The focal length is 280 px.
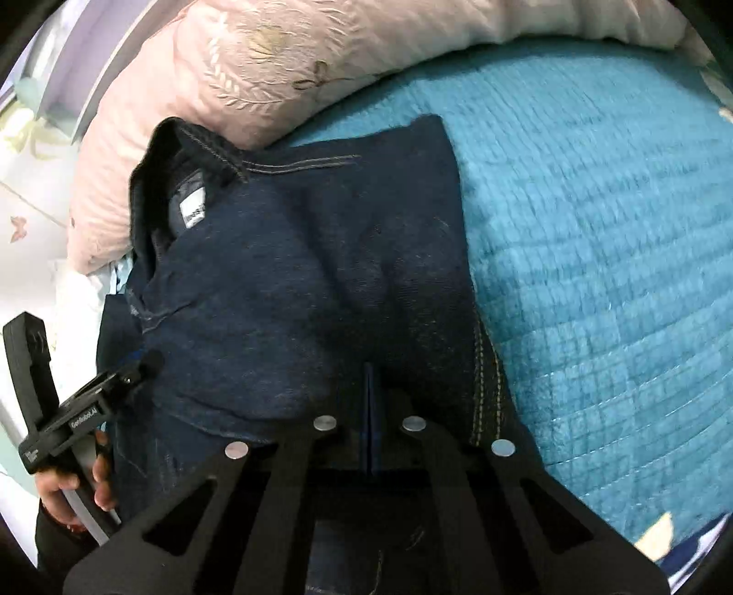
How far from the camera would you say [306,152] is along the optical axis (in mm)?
191

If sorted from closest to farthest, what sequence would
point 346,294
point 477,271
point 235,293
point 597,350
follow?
point 597,350 < point 477,271 < point 346,294 < point 235,293

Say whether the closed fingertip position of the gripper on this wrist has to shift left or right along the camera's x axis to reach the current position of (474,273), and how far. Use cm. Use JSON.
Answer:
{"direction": "right", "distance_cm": 4.7}

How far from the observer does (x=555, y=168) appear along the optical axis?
11.2 centimetres

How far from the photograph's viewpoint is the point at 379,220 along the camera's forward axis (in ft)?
0.486

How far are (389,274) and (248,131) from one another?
18.9cm

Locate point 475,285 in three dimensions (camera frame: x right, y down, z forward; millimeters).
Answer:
(49, -6, 120)

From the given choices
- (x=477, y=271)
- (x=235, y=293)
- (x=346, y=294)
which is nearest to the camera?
(x=477, y=271)

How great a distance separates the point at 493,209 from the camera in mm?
123

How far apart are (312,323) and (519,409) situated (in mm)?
105

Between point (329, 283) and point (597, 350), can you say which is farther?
point (329, 283)

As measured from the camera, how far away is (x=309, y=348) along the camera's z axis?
14.0 cm

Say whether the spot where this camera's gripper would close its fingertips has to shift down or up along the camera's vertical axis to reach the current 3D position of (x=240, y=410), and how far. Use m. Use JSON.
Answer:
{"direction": "down", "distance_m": 0.030}

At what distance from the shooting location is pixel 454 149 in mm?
145

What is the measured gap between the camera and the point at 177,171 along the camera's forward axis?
21.8 cm

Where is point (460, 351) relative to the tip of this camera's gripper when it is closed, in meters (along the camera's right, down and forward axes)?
(0.038, -0.014, -0.018)

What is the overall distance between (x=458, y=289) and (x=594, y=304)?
63mm

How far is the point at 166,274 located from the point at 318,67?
7.90 inches

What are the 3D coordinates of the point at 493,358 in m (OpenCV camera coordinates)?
(0.050, 0.024, 0.102)

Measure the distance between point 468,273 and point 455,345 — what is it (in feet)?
0.106

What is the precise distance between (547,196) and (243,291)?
0.177 metres

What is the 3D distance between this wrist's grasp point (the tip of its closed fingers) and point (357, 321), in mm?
27

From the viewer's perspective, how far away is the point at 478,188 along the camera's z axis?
0.130m

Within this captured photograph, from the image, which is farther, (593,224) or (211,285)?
(211,285)

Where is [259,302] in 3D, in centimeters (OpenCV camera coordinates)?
(-6.2, 0.3, 15.6)

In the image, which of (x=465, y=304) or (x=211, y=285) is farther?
(x=211, y=285)

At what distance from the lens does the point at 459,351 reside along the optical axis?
0.111m
